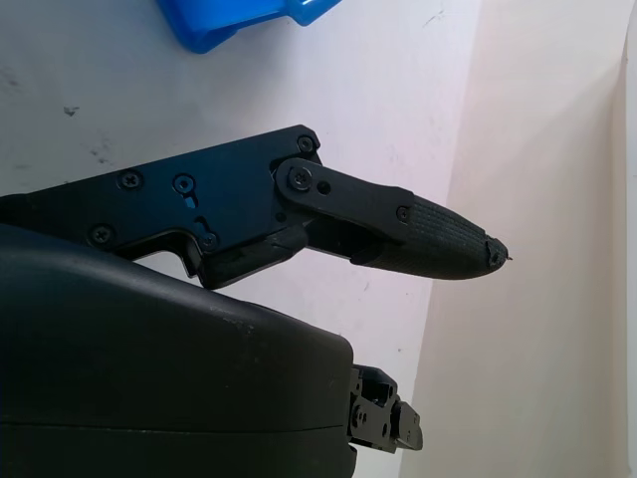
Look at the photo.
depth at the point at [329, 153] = 322 mm
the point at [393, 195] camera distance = 92 mm
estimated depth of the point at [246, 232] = 78 mm
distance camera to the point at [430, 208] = 97 mm
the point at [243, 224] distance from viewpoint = 78 mm
